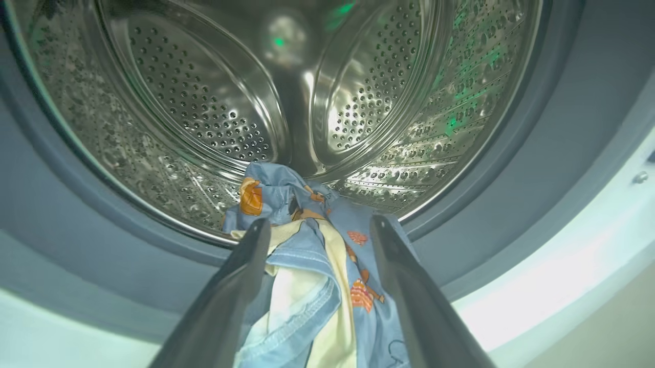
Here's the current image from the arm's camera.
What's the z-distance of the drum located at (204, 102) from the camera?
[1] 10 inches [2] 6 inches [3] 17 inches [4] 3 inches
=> 3
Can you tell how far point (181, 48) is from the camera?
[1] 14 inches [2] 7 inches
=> 1
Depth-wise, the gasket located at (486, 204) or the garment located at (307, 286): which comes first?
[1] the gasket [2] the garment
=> 2
